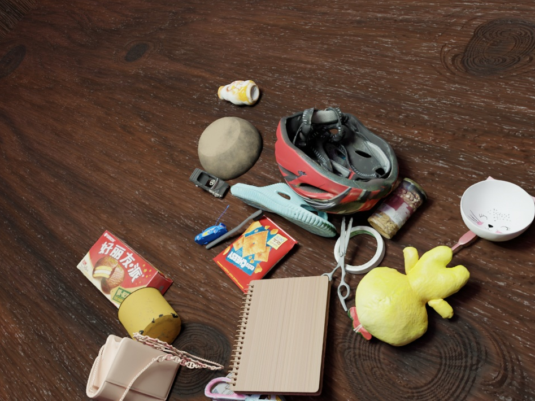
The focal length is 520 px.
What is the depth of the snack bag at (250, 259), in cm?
106.3
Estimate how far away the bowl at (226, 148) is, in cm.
124.8
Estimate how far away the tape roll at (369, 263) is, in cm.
97.1
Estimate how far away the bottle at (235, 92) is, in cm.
133.9
